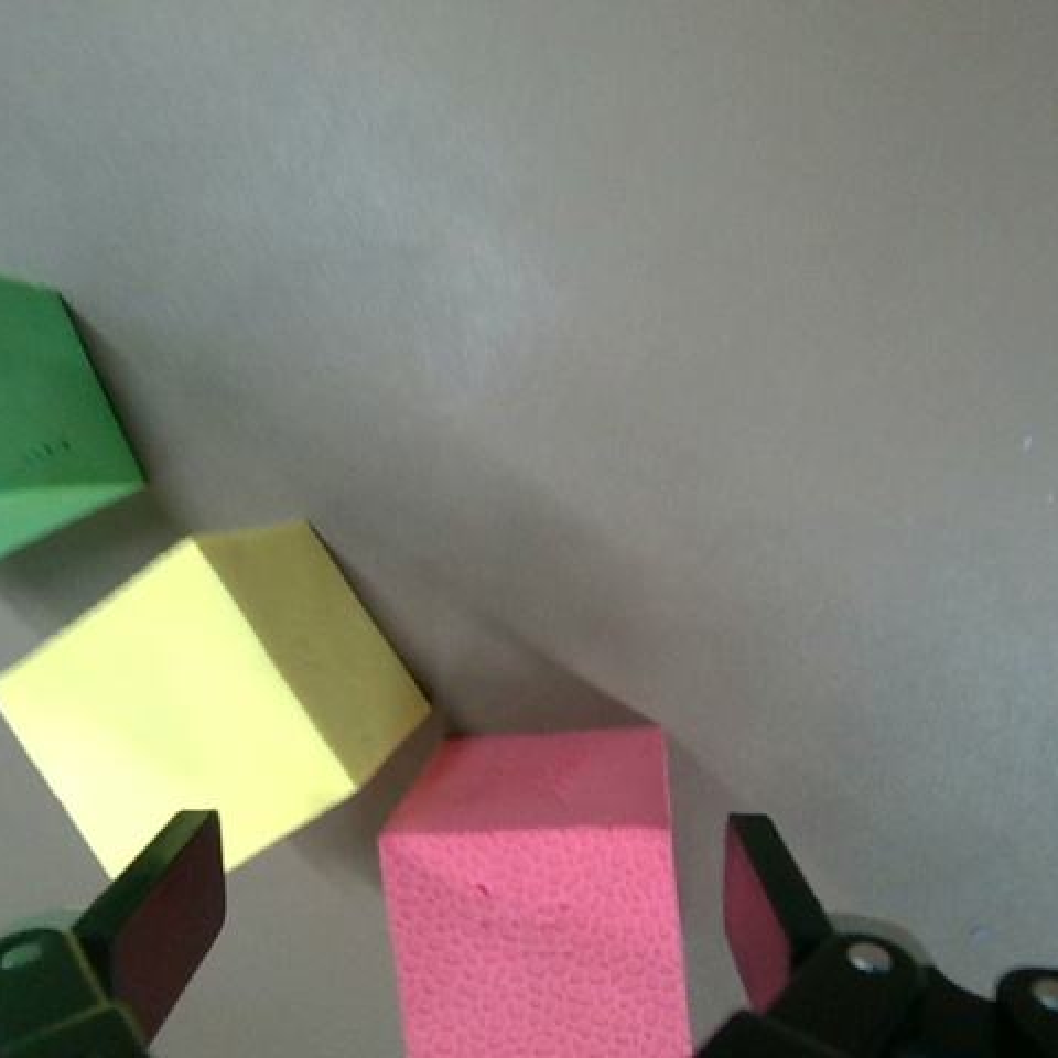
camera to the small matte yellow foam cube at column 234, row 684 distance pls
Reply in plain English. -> Estimated at 17.5 centimetres.
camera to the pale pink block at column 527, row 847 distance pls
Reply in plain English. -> Estimated at 17.0 centimetres.
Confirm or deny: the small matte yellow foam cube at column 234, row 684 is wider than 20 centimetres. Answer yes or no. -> No.
